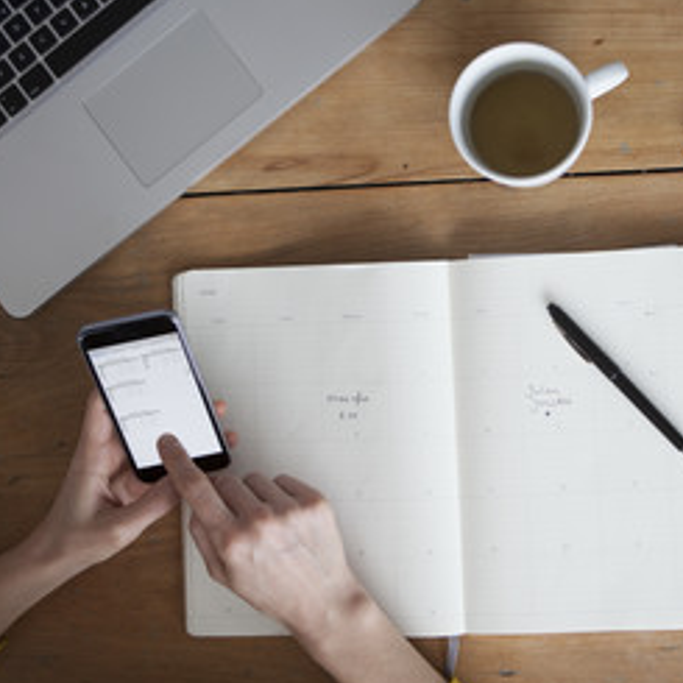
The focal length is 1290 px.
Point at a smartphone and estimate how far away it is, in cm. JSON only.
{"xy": [154, 391], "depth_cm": 85.6}
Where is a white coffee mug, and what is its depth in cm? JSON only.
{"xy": [528, 104], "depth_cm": 83.5}
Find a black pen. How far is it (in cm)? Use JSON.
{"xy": [614, 377], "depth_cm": 85.3}
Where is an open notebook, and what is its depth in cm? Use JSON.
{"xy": [497, 433], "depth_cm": 86.6}
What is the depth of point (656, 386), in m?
0.861
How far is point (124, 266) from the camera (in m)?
0.892
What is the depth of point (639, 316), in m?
0.864
